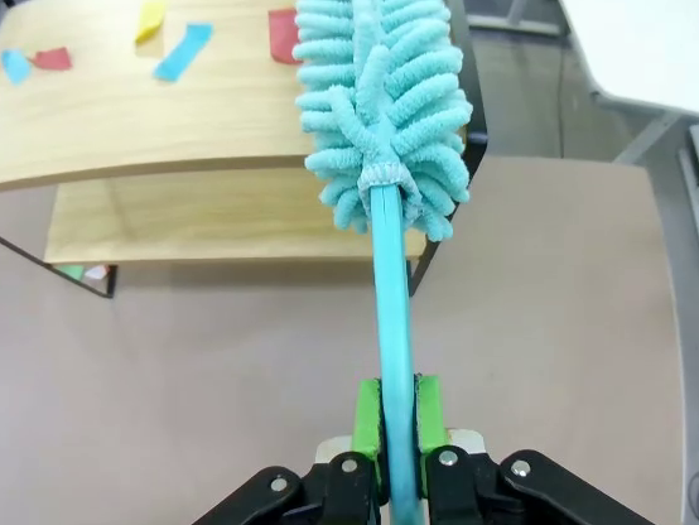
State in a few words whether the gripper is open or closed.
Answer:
Closed around a handle
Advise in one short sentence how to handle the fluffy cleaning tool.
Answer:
Hold it firmly by the handle and let the soft fibers brush lightly over surfaces.
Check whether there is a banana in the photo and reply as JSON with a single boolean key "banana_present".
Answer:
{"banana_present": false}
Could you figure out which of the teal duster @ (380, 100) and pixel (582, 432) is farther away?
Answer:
pixel (582, 432)
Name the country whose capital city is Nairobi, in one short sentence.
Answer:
Nairobi is the capital of Kenya.
